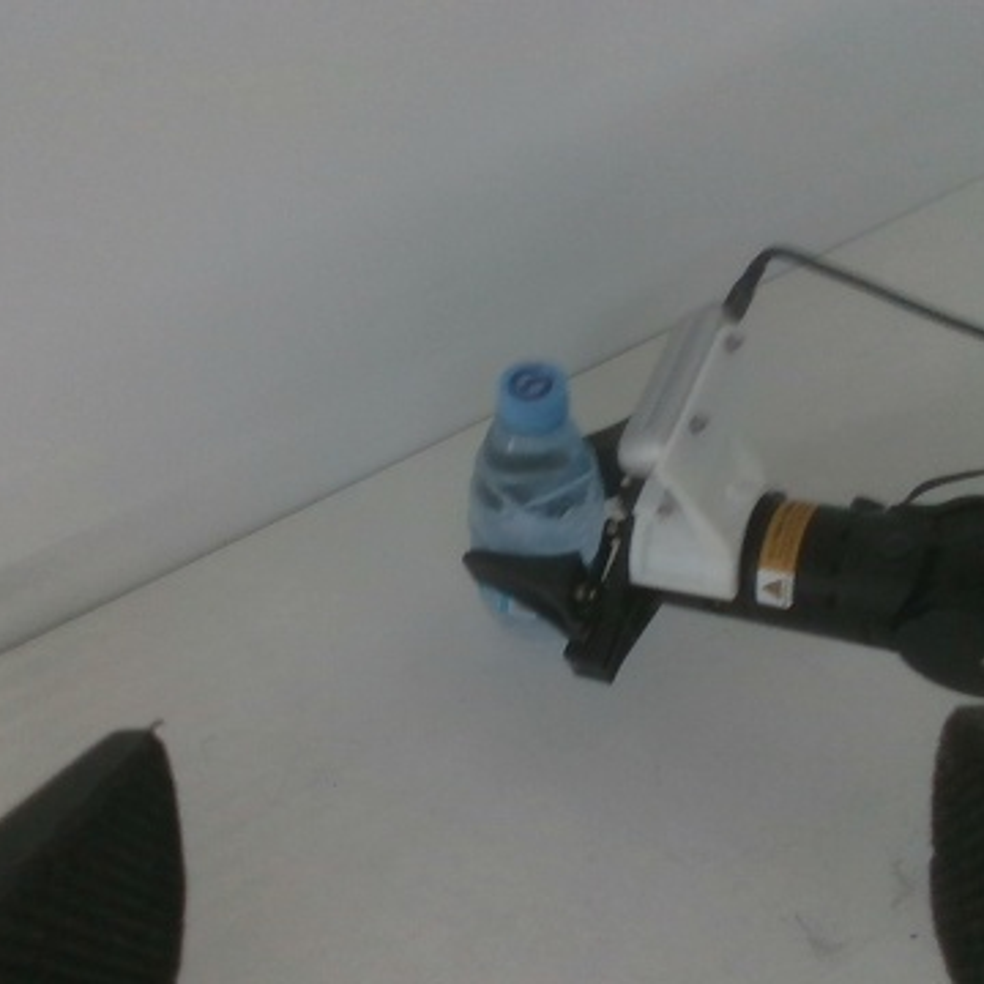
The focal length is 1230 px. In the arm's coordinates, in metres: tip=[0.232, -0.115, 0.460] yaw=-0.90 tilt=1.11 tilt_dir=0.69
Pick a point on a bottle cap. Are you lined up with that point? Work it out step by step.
Bottle cap: at (534, 381)
Where the gripper would land if lowered vertically: below the picture
Offset right in the picture: about -0.010 m
Offset up in the picture: about 0.343 m
Picture right, in the arm's axes = (cos(yaw), sin(yaw)) = (cos(-0.90), sin(-0.90)) = (0.622, -0.783)
Picture up, in the arm's axes = (-sin(yaw), cos(yaw)) = (0.783, 0.622)
Move = offset right * picture right + offset up * picture up = -0.010 * (0.622, -0.783) + 0.343 * (0.783, 0.622) = (0.262, 0.221) m
New position = tip + move = (0.232, -0.115) + (0.262, 0.221) = (0.494, 0.106) m
Length of the move = sqrt(0.262^2 + 0.221^2) = 0.343 m
Lined up (within 0.02 m)? 0.343 >= 0.02, so no
